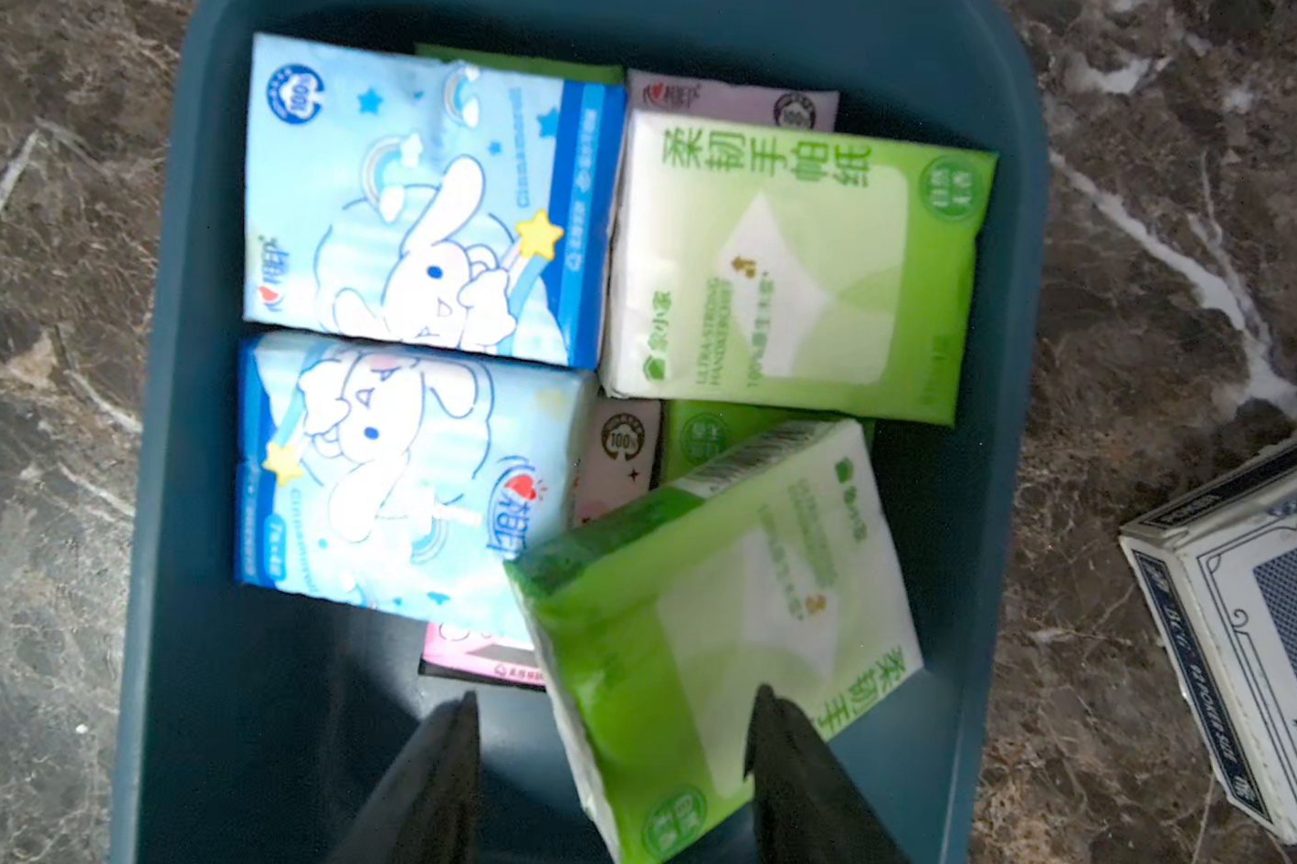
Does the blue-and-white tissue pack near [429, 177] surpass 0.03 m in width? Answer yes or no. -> Yes
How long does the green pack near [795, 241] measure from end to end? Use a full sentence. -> Lengthwise, the green pack near [795, 241] comes in at around 0.070 m.
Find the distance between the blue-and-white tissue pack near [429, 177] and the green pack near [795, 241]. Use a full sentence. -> The blue-and-white tissue pack near [429, 177] and the green pack near [795, 241] are 0.071 m apart.
